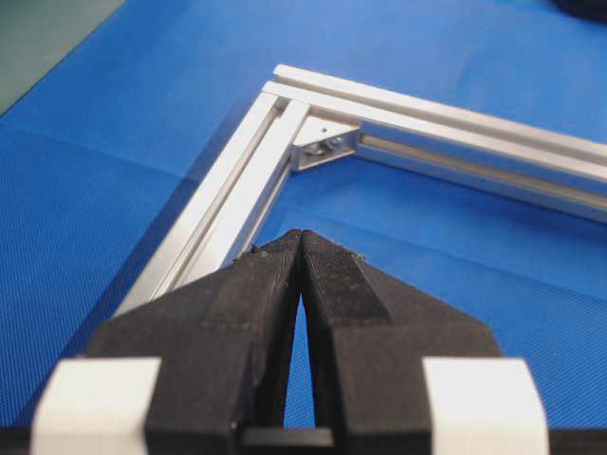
Who is nearer to the camera, the point at (387, 415) or the point at (349, 191)?
=> The point at (387, 415)
Estimate depth: the point at (71, 399). Give it in m.
=> 0.066 m
Is the point at (42, 373) less than 0.1 m out from the lens? Reply YES or NO.
=> NO
Which one is less deep in the scene, the point at (407, 420) or the point at (199, 222)?
=> The point at (407, 420)
Guess how far the point at (121, 272) is from the lens. Give it in m.
=> 0.240 m
